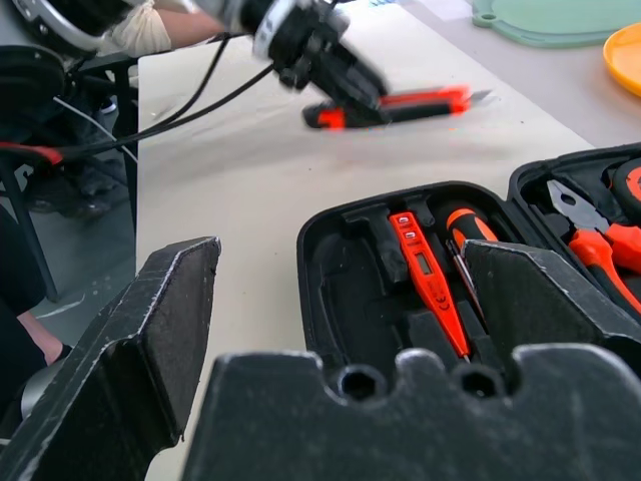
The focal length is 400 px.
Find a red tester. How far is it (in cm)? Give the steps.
Position in the image: (427, 281)
Opposite edges: (416, 290), (444, 278)
Span in the image = √((444 - 416)² + (290 - 278)²) = 30 px
Physical span ≈ 1.8 cm
Distance = focal length · physical span / span in the image = 400 · 1.8 / 30 = 24.0 cm
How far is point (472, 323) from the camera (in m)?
0.22
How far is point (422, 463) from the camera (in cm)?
3.9
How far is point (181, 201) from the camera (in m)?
0.34
